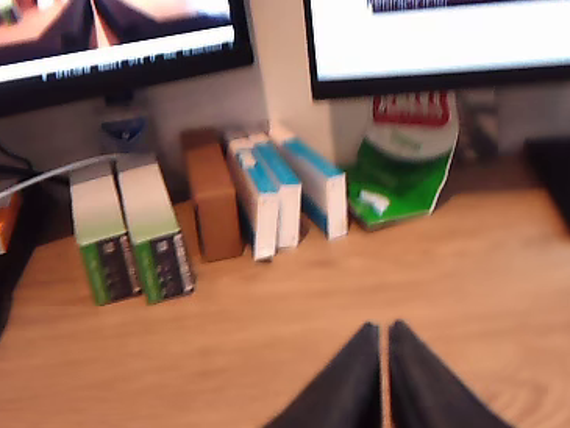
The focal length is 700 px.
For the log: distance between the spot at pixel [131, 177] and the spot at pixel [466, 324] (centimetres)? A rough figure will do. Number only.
29
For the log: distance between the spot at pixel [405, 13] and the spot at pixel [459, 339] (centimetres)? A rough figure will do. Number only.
23
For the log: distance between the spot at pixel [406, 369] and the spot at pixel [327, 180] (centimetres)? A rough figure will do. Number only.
42
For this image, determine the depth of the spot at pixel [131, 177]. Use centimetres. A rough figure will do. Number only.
58
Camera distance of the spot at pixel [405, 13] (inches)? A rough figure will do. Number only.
19
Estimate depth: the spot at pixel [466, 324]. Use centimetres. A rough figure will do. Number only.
43
